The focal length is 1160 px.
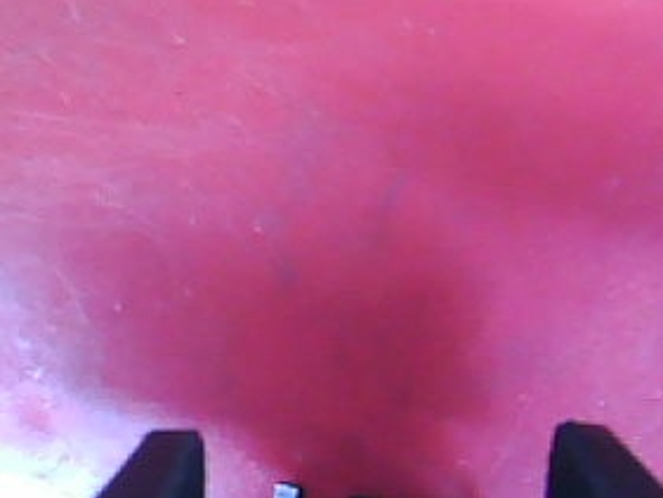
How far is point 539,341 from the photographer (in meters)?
0.15

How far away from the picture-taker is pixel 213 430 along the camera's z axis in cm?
15.6

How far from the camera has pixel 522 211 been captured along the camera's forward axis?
0.496 feet

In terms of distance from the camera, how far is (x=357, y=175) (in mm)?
152

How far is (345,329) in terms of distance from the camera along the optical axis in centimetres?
15.4

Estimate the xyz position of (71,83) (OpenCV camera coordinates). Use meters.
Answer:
(-0.033, -0.021, 0.153)

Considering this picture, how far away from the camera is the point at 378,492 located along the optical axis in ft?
0.51

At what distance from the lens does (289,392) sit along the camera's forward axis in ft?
0.51

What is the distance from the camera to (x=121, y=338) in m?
0.15

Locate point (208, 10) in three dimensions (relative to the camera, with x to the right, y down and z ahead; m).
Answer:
(-0.016, -0.031, 0.151)

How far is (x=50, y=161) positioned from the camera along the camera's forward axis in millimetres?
154

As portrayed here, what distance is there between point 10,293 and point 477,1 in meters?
0.07

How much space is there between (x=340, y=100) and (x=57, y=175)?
38mm

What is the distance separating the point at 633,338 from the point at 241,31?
6.5 centimetres

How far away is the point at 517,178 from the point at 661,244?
21 mm

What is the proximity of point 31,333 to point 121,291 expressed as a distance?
1.3 cm

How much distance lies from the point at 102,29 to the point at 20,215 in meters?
0.03

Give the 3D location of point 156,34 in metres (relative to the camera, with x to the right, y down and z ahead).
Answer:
(-0.022, -0.028, 0.151)
